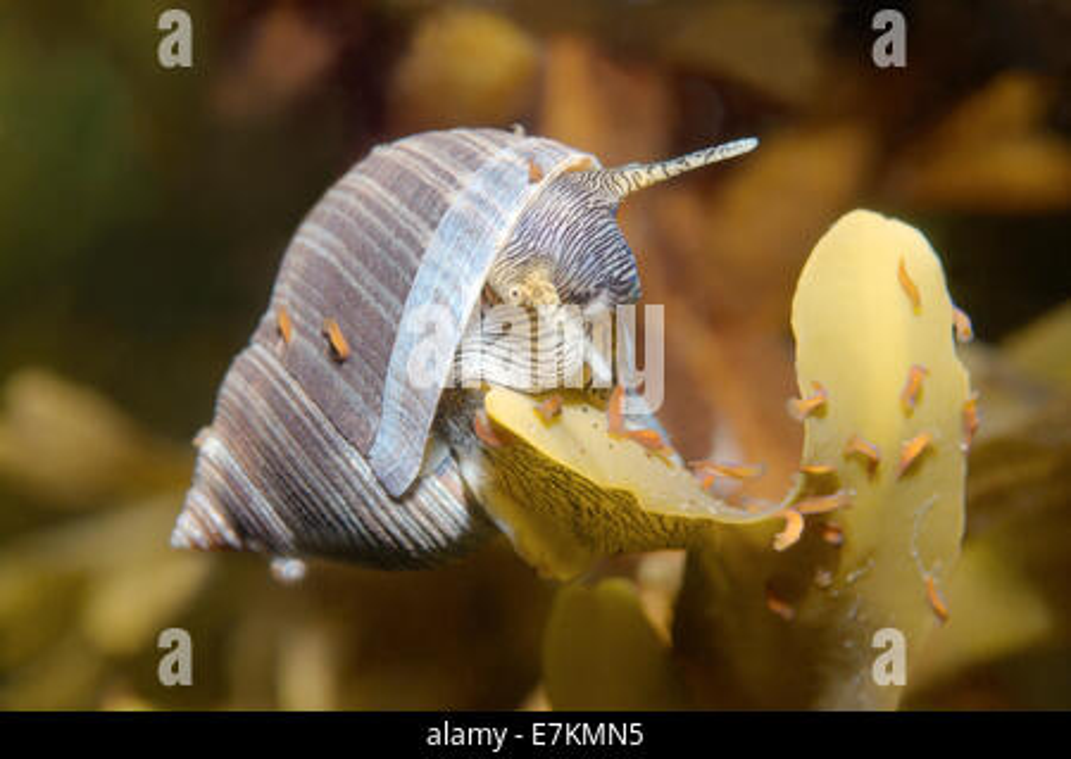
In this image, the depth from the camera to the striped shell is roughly 0.054 m.
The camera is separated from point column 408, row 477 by 0.053 m.
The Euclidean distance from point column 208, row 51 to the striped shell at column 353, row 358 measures 0.023 m.
